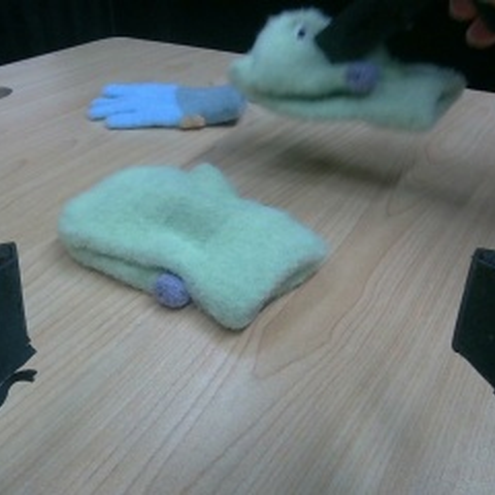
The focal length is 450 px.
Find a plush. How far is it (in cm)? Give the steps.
Location: (382, 91)
Edges: (256, 43), (435, 123)
Size in pixels = √((435 − 256)² + (123 − 43)²) = 196 px
True size ≈ 10.3 cm
Distance = focal length × true size / size in pixels = 450 × 10.3 / 196 = 23.6 cm
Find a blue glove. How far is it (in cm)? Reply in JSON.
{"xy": [135, 106], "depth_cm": 36.2}
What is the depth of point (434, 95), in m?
0.222
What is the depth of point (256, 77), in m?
0.246
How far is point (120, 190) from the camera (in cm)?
21.1
